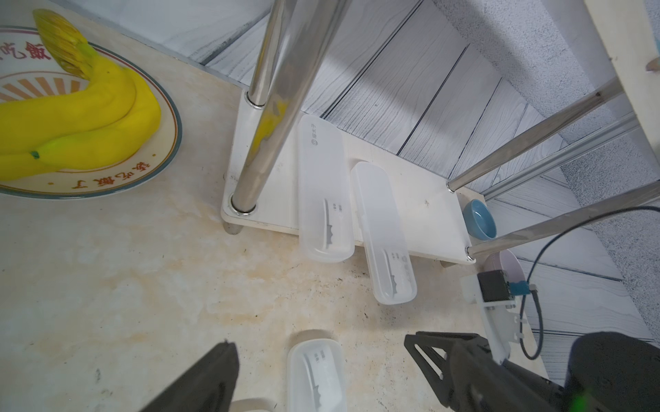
> Quick check: how far is the point at x=264, y=142 from the banana at x=89, y=117 in meters? A rough figure will do.
0.17
> Which lies at the greater depth: the point at x=264, y=142 or the banana at x=89, y=117?
banana at x=89, y=117
> In terms of distance to the camera, which is greater: the point at x=125, y=185 or the point at x=261, y=172?
point at x=125, y=185
